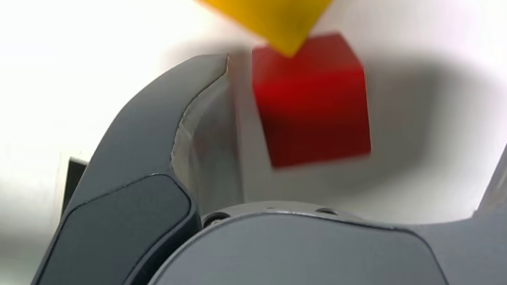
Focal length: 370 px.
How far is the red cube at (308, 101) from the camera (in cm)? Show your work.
Physical size ≈ 3.8 cm
Opposite edges: (259, 110), (366, 91)
Apparent size = √((366 - 259)² + (110 - 91)²) = 109 px
Depth = focal length · physical size / apparent size = 370 · 3.8 / 109 = 12.9 cm
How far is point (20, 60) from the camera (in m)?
0.177
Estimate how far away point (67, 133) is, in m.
0.195
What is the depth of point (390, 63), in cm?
16.7
